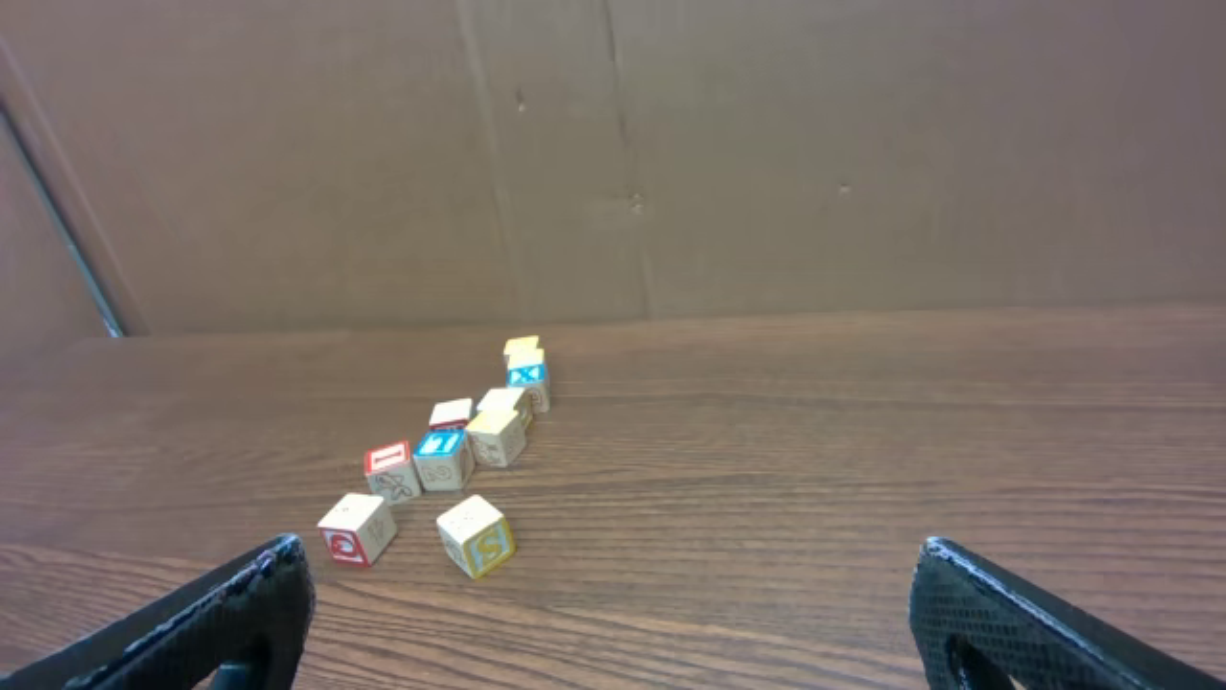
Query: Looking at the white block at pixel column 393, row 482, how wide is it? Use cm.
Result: Looks like 3.2 cm.
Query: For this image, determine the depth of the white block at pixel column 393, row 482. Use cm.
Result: 42.2 cm or so.
